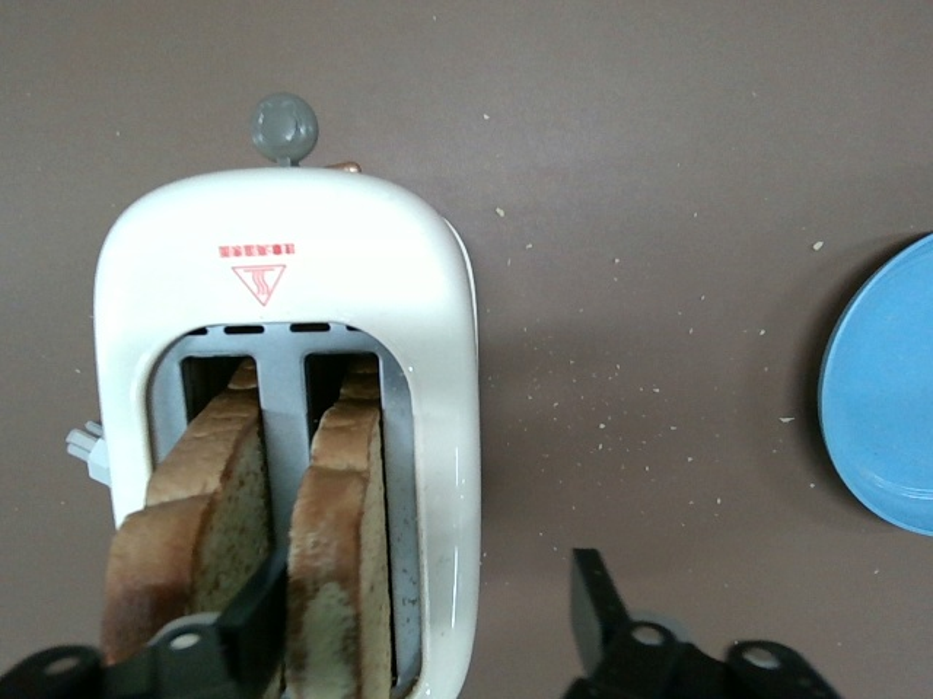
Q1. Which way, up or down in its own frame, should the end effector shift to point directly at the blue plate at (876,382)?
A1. up

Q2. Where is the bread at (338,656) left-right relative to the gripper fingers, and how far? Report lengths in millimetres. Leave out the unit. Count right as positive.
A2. -22

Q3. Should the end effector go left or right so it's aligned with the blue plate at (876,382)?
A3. right

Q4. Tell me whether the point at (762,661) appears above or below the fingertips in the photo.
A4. below

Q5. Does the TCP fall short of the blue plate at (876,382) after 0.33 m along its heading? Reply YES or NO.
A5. NO

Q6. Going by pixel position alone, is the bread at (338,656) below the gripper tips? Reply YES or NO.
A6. YES

